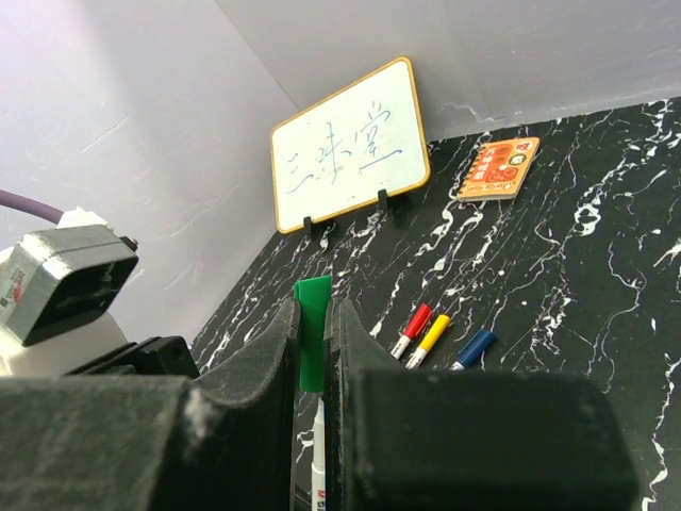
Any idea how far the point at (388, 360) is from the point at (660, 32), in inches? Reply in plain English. The Euclidean distance from the point at (388, 360) to the point at (660, 32) measures 21 inches.
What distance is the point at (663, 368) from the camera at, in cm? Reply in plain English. The point at (663, 368) has a depth from the camera of 29 centimeters.
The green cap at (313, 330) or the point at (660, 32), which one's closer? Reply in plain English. For the point at (660, 32) versus the green cap at (313, 330), closer to the camera is the green cap at (313, 330).
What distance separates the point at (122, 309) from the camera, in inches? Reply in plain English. The point at (122, 309) has a depth from the camera of 27 inches.
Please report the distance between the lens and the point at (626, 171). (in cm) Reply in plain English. The distance from the camera to the point at (626, 171) is 42 centimeters.
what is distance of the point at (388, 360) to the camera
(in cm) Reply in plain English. The point at (388, 360) has a depth from the camera of 9 centimeters.
